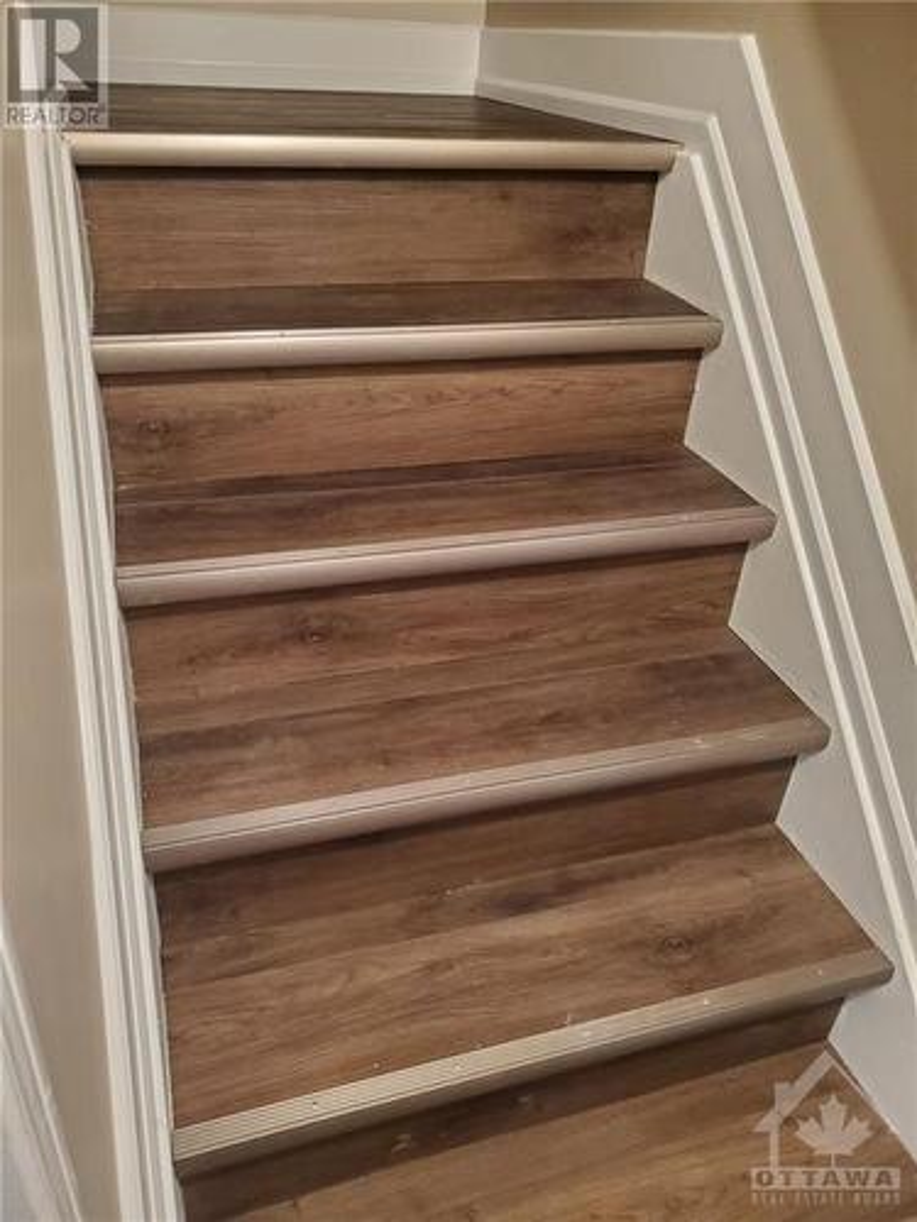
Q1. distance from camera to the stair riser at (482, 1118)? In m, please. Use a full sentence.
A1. The stair riser at (482, 1118) sits 2.18 m from the camera.

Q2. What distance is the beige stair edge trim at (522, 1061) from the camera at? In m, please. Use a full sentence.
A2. As far as I can tell, the beige stair edge trim at (522, 1061) is 2.09 m from the camera.

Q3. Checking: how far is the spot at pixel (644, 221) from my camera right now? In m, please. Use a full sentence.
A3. The distance between the camera and the spot at pixel (644, 221) comes out to 2.69 m.

